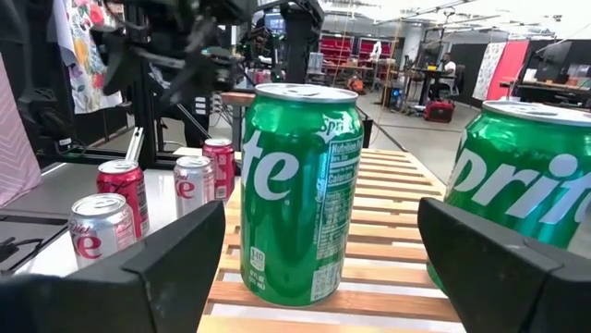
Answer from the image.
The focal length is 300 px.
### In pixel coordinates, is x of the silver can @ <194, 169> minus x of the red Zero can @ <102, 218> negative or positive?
positive

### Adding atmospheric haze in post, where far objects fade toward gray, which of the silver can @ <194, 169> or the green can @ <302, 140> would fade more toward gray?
the silver can

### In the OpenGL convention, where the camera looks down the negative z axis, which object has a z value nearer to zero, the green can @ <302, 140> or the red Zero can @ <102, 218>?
the green can

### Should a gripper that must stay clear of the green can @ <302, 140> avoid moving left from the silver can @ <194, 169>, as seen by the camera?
no

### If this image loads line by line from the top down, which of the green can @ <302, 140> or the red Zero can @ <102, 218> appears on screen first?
the green can

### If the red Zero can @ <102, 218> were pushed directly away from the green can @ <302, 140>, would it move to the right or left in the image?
left

